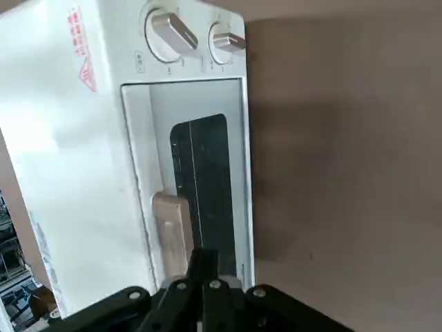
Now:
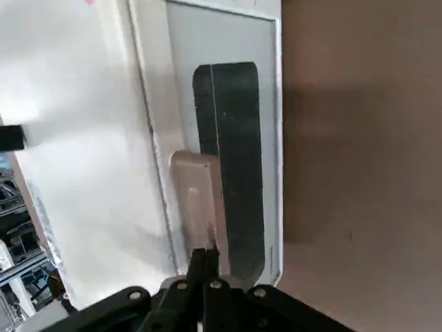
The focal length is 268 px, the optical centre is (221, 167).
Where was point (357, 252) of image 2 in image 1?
[317, 268]
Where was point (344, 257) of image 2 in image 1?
[307, 273]
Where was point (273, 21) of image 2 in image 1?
[240, 78]
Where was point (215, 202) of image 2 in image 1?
[185, 232]
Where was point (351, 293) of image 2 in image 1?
[314, 305]
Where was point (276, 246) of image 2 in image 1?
[247, 261]
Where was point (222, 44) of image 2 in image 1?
[194, 105]
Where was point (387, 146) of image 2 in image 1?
[335, 180]
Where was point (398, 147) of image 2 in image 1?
[343, 181]
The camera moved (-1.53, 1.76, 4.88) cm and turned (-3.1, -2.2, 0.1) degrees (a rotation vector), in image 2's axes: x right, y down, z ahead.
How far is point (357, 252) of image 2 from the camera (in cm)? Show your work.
Same point in image 1: (317, 268)
Lens distortion: small
With the camera's turn undone = (317, 268) rotated by (3.1, 2.2, -0.1) degrees = (327, 253)
Parallax in x = 327 − 357 = -30 px
Pixels from centre = 327 − 221 = 106 px
Depth = (focal length × move right − pixels from centre × move ahead) ÷ parallax = (268 × (-1.53) − 106 × 4.88) ÷ (-30) = (-410.04 − 517.28) ÷ (-30) = -927.32 ÷ (-30) = 30.9 cm
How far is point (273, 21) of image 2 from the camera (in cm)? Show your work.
Same point in image 1: (240, 78)
Lens distortion: small
With the camera's turn undone = (240, 78) rotated by (3.1, 2.2, -0.1) degrees = (251, 61)
Parallax in y = 61 − 21 = 40 px
Pixels from centre = 61 − 167 = -106 px
Depth = (focal length × move down − pixels from centre × move ahead) ÷ parallax = (268 × 1.76 − (-106) × 4.88) ÷ 40 = (471.68 − (-517.28)) ÷ 40 = 988.96 ÷ 40 = 24.7 cm
